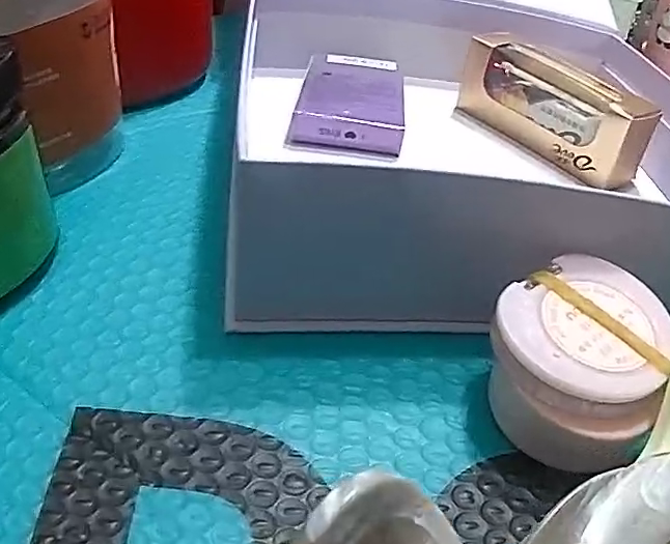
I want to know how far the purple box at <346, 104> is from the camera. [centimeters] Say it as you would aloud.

twenty-nine centimetres

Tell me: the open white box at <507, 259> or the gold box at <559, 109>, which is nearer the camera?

the open white box

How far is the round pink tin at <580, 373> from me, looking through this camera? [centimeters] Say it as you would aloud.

fifteen centimetres

